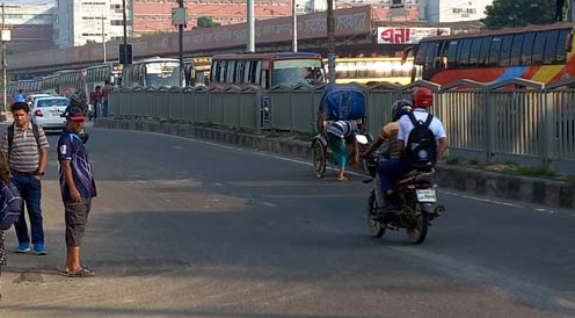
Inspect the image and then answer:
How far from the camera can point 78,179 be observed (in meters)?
9.84

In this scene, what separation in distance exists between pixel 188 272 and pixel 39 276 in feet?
4.68

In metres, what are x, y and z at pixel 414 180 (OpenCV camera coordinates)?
(1.36, 0.23, 11.25)

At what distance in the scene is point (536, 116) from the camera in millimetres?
17276

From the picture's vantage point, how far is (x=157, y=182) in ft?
64.0

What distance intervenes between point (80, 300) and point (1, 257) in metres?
0.76

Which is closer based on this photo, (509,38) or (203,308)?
(203,308)

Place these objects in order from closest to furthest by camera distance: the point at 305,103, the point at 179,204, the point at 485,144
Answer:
the point at 179,204 < the point at 485,144 < the point at 305,103

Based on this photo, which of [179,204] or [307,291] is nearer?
[307,291]

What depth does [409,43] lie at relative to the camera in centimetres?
6004

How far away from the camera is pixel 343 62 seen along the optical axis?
48.3m

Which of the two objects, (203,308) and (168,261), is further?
(168,261)

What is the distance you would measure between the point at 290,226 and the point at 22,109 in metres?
3.67

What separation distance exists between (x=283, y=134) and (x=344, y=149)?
10118 millimetres

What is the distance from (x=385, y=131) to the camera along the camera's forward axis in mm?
11793

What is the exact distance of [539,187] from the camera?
52.3 ft

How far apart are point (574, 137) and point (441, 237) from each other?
5.26m

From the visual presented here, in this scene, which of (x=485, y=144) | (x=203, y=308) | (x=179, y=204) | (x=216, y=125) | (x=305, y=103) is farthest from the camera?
(x=216, y=125)

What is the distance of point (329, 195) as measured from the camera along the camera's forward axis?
55.3 feet

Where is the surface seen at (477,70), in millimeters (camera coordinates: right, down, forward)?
(6894, -3229, 38285)

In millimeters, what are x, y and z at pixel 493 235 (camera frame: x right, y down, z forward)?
(2353, 868, 12094)

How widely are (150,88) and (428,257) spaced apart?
3449cm

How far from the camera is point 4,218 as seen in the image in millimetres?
8479
